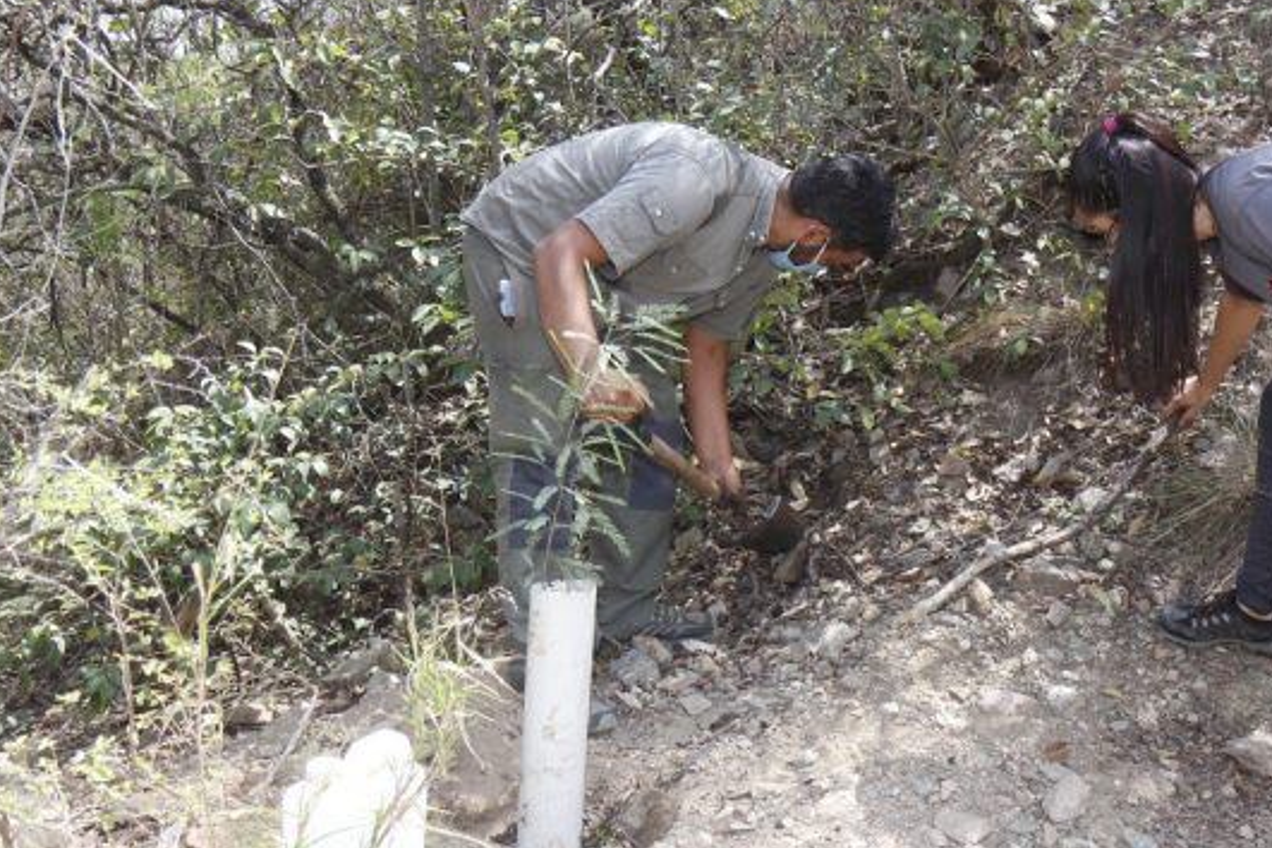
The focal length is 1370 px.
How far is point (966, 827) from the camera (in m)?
2.602
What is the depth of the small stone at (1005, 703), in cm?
290.0
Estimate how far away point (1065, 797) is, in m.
2.664
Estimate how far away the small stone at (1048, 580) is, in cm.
323.4
